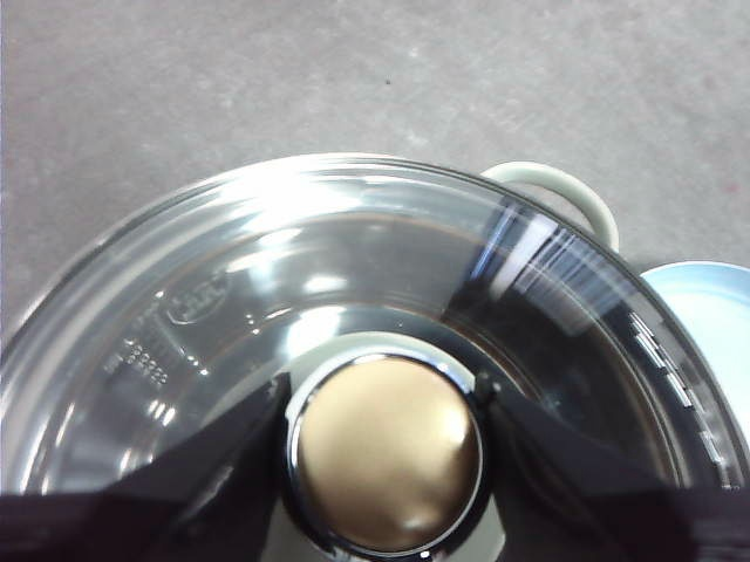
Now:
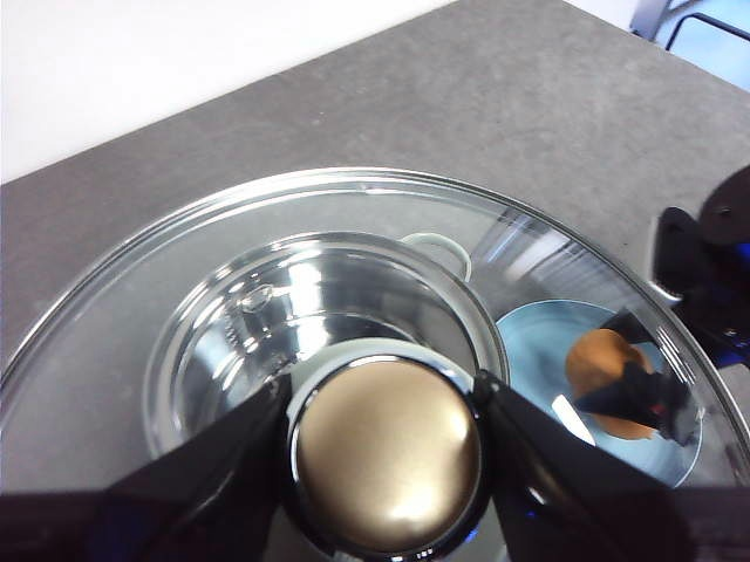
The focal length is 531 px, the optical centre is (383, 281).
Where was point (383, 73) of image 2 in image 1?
out of view
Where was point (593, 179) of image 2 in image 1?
[704, 64]
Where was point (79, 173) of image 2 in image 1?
out of view
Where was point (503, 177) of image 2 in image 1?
[576, 57]
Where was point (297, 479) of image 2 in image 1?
moved
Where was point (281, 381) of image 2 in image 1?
on the gripper
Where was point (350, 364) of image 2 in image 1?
moved
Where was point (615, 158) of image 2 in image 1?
[730, 33]
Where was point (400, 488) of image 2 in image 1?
moved
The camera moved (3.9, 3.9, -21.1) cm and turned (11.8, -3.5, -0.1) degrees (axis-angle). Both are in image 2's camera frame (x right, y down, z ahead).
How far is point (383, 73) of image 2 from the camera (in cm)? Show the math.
In image 1: out of view, so can't triangulate
Estimated depth ~ 82.1 cm
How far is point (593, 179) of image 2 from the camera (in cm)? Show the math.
In image 1: (704, 64)
Lens distortion: small
With the camera's turn undone = (704, 64) rotated by (-11.8, 3.5, 0.1) degrees = (729, 178)
Disparity in x = 729 - 593 = 136 px
Pixels from centre = 729 - 383 = 346 px
Depth = (focal length * move right - pixels from centre * move ahead) / disparity = (531 * 3.9 - 346 * (-21.1)) / 136 = (2070.9 - (-7300.6)) / 136 = 9371.5 / 136 = 68.9 cm
